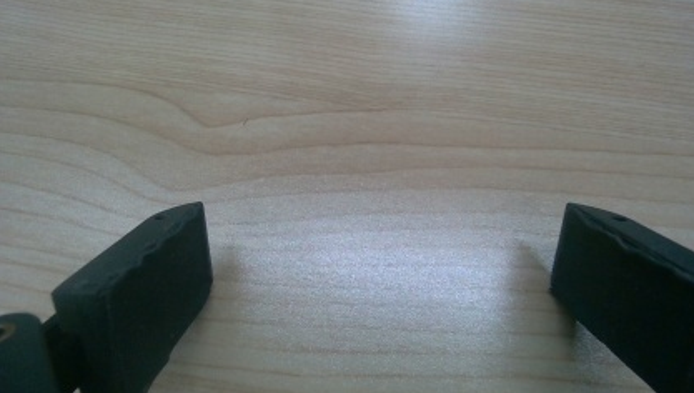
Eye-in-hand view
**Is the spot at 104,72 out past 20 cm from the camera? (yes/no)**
no

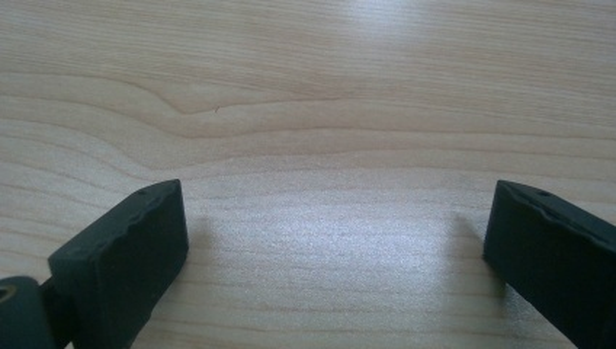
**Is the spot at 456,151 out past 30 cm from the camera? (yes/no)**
no

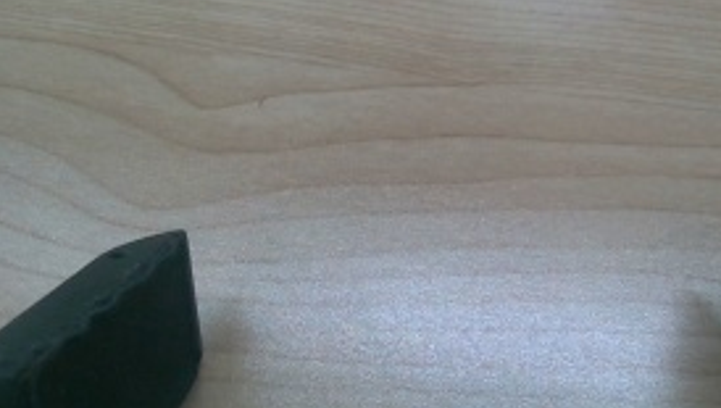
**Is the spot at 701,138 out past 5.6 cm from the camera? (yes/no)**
yes

